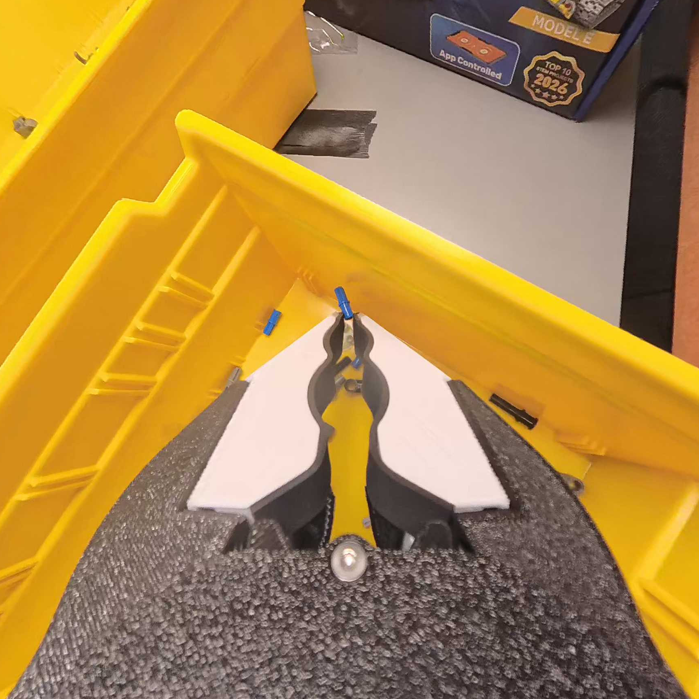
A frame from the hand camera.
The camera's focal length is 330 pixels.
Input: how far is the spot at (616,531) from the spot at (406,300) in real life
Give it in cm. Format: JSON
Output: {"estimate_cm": 12.1}
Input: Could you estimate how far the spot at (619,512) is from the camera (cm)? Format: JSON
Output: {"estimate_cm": 13.0}
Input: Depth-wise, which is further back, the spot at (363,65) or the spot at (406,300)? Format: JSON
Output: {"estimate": "spot at (363,65)"}
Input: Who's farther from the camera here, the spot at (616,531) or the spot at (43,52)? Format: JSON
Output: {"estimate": "spot at (43,52)"}
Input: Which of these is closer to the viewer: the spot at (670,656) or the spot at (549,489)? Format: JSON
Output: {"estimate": "spot at (549,489)"}
